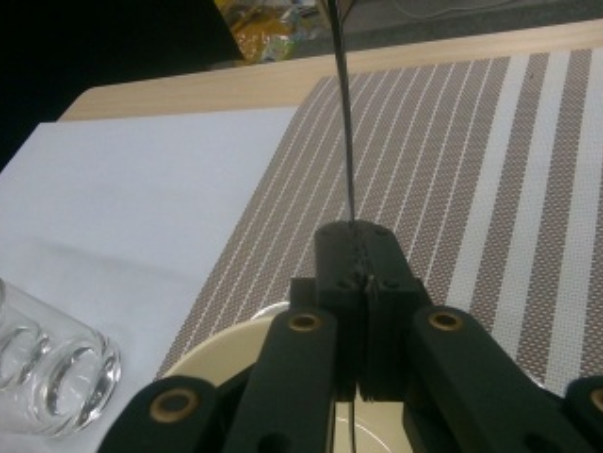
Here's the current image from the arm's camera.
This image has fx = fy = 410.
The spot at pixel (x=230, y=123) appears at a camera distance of 36.6 centimetres.
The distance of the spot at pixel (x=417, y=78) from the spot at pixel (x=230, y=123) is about 16.4 centimetres.
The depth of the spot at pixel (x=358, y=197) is 25.5 centimetres.
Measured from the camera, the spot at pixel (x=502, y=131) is 23.5 centimetres away.
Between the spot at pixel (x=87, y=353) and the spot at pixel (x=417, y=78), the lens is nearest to the spot at pixel (x=87, y=353).
